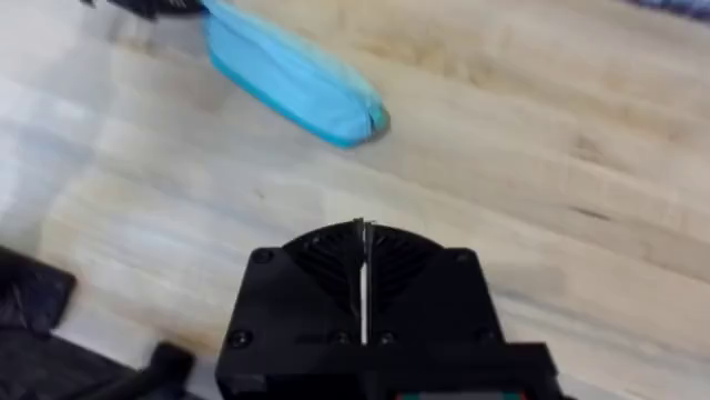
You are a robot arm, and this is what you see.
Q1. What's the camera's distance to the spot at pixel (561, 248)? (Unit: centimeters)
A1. 46.7

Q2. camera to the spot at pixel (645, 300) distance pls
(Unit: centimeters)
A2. 45.3

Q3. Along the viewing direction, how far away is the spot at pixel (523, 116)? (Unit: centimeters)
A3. 49.1

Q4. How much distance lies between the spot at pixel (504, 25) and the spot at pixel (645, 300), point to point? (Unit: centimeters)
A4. 36.2

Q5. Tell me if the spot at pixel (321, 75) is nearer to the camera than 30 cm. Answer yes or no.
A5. No

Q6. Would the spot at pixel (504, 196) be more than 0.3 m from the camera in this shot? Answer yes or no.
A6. Yes

